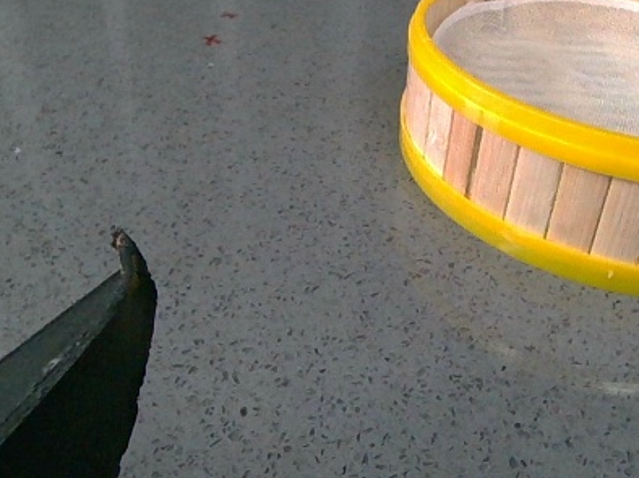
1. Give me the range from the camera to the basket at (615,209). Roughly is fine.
23 cm
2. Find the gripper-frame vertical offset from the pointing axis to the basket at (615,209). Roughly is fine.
down: 7 cm
